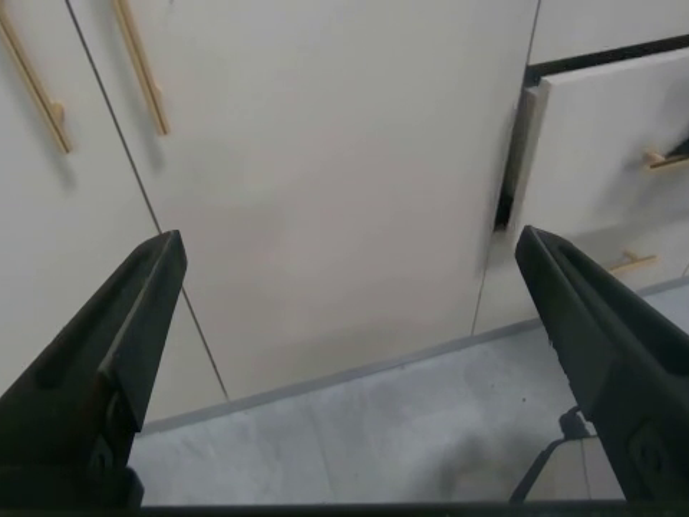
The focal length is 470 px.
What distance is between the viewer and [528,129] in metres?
0.433

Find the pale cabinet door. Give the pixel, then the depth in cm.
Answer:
(335, 187), 41.3 cm

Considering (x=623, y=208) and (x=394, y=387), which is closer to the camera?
(x=623, y=208)

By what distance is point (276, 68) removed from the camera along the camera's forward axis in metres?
0.341

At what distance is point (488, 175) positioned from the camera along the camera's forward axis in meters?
0.448

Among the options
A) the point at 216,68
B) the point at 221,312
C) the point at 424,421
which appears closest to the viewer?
the point at 216,68

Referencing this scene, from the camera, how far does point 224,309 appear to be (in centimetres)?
46.6

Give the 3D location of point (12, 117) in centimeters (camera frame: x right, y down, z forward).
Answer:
(-23.3, -9.9, 31.3)

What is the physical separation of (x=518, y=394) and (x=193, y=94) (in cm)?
71.8

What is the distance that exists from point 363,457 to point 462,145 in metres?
0.529

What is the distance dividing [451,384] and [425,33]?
0.622 metres

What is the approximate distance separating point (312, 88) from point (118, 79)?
5.45 inches

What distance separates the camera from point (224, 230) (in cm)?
41.1

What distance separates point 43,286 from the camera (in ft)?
1.299

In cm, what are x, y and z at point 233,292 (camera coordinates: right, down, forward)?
(-11.0, 3.3, 45.5)

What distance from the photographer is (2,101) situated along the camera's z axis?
0.306m

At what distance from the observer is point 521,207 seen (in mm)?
483

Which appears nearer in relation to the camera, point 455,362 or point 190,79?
point 190,79
